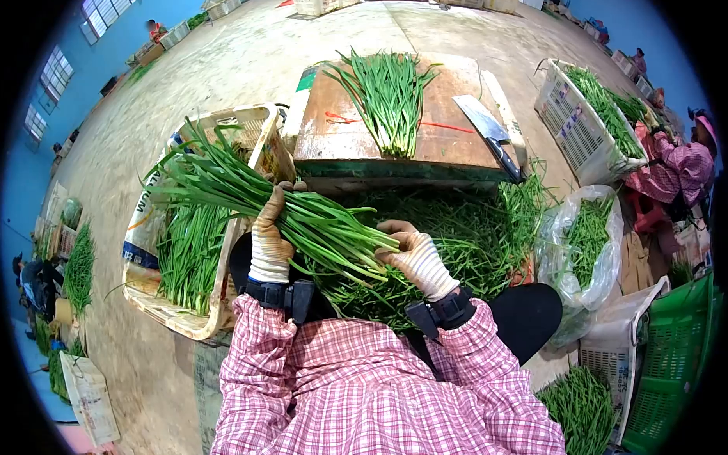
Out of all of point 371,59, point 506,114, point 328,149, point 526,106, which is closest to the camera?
point 328,149

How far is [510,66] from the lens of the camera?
4.103ft

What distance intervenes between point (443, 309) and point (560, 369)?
2.823ft

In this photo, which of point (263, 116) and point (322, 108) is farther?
point (263, 116)

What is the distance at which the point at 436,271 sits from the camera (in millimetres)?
337

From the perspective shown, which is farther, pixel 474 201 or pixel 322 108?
pixel 474 201

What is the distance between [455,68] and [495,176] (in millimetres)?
376

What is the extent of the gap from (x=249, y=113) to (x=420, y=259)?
0.68 metres

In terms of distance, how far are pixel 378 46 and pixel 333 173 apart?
4.314 ft

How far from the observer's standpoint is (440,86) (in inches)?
22.63

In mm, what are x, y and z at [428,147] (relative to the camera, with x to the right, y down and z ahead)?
(142, -176, 490)

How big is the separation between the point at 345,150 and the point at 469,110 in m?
0.35

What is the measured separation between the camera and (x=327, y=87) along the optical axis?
0.57 metres

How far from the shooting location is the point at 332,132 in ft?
1.69

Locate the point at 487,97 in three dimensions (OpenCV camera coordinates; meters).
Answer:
(0.363, -0.387, 0.564)

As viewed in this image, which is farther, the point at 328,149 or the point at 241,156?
the point at 241,156

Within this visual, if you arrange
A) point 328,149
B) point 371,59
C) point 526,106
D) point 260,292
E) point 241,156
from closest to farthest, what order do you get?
point 260,292
point 328,149
point 371,59
point 241,156
point 526,106

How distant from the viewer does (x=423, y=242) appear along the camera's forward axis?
14.02 inches

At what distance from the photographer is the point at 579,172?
2.764 ft

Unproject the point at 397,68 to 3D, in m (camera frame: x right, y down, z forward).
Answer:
(0.097, -0.460, 0.580)

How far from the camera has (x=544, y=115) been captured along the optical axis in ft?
3.24

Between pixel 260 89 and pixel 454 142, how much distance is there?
50.40 inches

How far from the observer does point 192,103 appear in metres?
1.25
